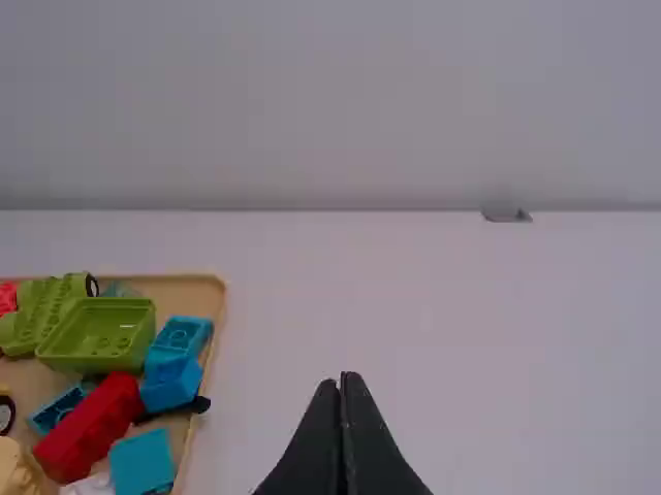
Find the gripper-frame vertical offset from the pointing axis to the cyan block near [143, 461]. I need it in centimeters. Tell me briefly. -> That's 14.6 centimeters down, gripper frame.
Could you say whether the red block near [90, 429] or the green block near [101, 335] is closer to the end effector tips? Tell me briefly. -> That's the red block.
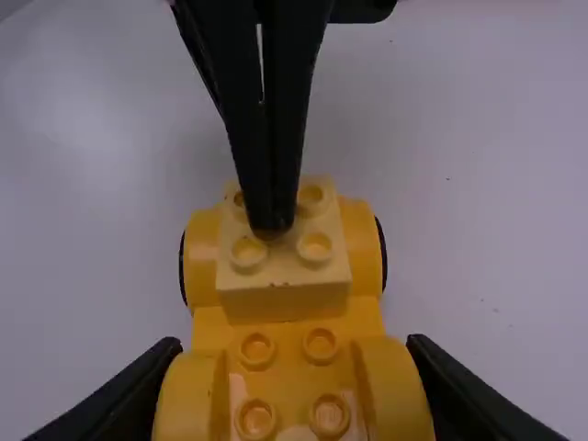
Find the gripper-frame vertical offset from the pointing axis to the pale-yellow square brick near [283, 277]. I need it in centimeters. Tell me briefly. -> That's 2.3 centimeters up, gripper frame.
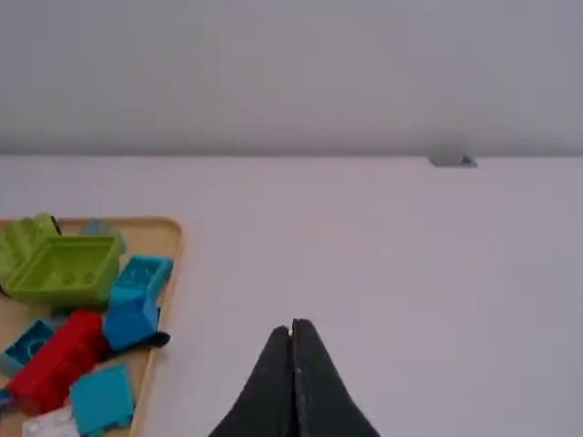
Find the gripper-frame vertical offset from the pointing axis to the teal block near [102, 400]. I need it in centimeters. Tell me briefly. -> That's 14.2 centimeters down, gripper frame.
